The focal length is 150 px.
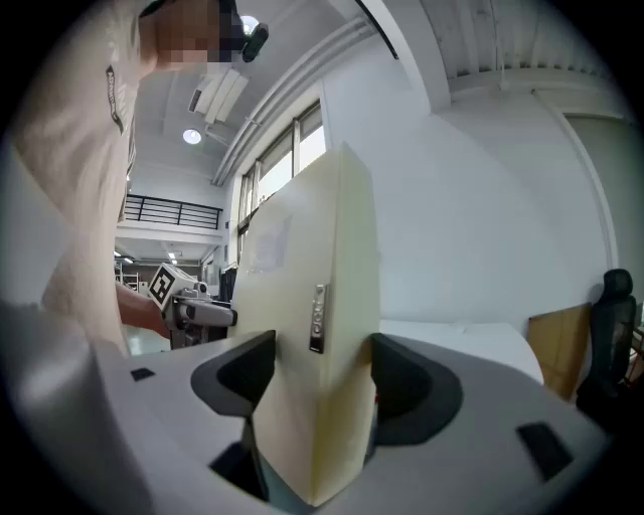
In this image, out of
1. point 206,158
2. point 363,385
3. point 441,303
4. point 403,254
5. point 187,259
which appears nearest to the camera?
point 363,385

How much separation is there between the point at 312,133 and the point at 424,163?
91.19 inches

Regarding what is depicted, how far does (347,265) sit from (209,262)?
6.444 metres

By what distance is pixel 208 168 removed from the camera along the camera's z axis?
155.31 inches

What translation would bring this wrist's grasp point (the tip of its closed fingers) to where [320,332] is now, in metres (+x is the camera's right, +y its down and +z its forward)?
(0.005, -0.012, -0.029)

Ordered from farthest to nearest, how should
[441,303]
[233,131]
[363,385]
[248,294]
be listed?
1. [233,131]
2. [441,303]
3. [248,294]
4. [363,385]

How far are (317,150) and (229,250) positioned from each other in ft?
10.468

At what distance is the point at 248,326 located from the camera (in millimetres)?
130

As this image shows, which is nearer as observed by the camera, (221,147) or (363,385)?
(363,385)

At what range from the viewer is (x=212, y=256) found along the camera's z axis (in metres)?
4.810

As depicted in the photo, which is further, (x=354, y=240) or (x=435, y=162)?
(x=435, y=162)

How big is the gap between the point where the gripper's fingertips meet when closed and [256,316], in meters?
0.057

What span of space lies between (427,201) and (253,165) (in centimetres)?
456.8

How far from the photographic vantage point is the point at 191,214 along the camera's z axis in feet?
12.302

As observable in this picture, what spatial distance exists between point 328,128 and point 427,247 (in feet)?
6.056

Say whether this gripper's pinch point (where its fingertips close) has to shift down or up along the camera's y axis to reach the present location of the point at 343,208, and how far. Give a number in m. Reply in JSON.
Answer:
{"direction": "up", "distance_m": 0.086}

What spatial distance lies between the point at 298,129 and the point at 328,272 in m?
3.673

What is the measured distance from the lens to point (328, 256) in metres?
0.091

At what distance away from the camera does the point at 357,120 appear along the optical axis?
52.99 inches

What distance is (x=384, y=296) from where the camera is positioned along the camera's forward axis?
3.643ft

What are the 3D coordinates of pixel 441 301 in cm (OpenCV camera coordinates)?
(78.6, 29.6, 84.6)

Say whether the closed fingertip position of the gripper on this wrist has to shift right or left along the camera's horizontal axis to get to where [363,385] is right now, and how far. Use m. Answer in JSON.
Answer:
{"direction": "right", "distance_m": 0.032}

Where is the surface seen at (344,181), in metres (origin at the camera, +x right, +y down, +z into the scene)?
(0.016, -0.056, 0.106)

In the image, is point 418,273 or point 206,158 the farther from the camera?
point 206,158

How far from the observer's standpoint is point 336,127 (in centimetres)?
152.7

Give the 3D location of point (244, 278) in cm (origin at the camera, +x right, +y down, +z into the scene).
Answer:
(-9.4, 2.5, 16.8)

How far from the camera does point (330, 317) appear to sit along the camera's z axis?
0.077m
